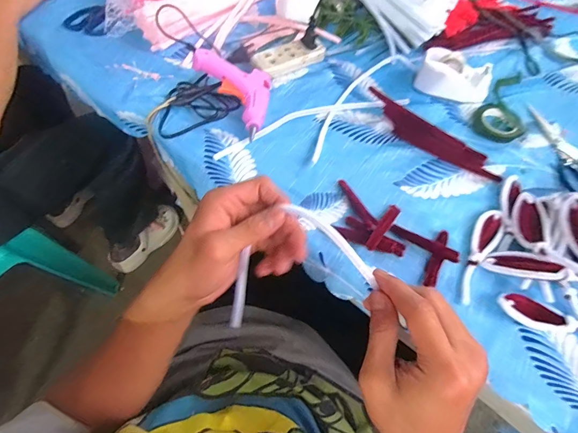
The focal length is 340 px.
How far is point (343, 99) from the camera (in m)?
0.472
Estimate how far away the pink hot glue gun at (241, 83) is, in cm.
46.1
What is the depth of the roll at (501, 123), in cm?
46.8
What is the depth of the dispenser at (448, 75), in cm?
49.2
